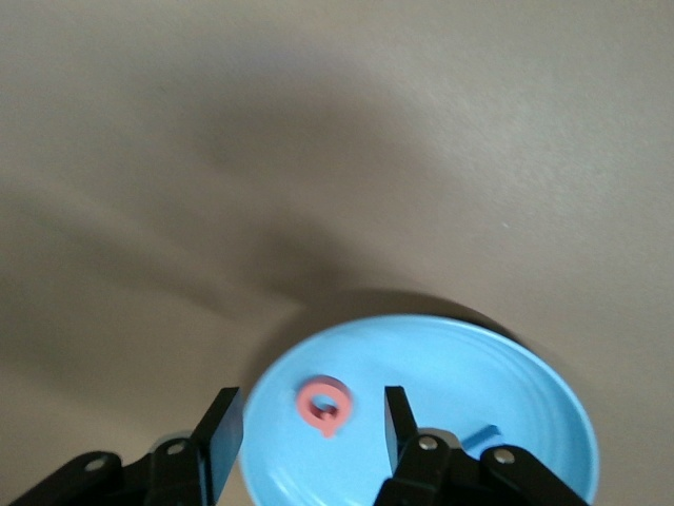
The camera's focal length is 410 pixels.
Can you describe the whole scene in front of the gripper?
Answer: Two black gripper fingers reach in from the bottom over a light blue round plate on a plain beige surface. A pinkish-red ring with a small tail lies on the plate, and a darker blue item is partly hidden behind the right finger. Soft shadows fall across the surface beyond the plate.
teleop check: sideways distance from claw to the blue plate at pixel (527, 402)? (in cm) Digits only. Count right as positive.
Answer: 11.6
Robot self-check: advance 2 cm in gripper direction; still short of the blue plate at pixel (527, 402)? Answer yes or no.
Answer: yes
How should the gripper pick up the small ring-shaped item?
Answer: Pinch it gently by its sides
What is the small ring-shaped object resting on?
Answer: A blue plate
